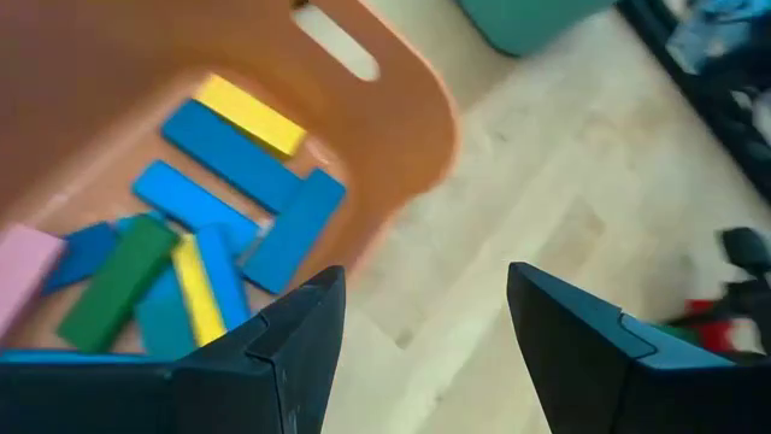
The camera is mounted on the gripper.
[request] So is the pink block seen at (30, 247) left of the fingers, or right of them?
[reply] left
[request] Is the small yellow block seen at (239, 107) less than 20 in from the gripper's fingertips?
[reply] Yes
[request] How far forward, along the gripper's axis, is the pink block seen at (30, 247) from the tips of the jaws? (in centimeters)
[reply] 7.8
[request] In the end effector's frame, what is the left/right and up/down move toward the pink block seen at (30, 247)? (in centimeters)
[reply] left: 18.7; down: 2.2
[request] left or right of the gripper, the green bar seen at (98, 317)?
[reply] left
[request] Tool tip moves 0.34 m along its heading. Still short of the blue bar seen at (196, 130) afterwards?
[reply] No
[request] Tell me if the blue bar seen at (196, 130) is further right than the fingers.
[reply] No
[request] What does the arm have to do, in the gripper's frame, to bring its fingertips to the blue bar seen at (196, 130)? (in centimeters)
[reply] left: 13.4; up: 2.5; forward: 15.8
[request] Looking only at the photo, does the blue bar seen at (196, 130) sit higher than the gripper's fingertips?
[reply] Yes
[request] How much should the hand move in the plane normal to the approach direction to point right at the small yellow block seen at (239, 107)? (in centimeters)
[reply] left: 11.3; up: 3.7
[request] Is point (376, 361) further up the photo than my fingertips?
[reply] No
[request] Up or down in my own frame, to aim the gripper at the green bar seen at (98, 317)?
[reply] down
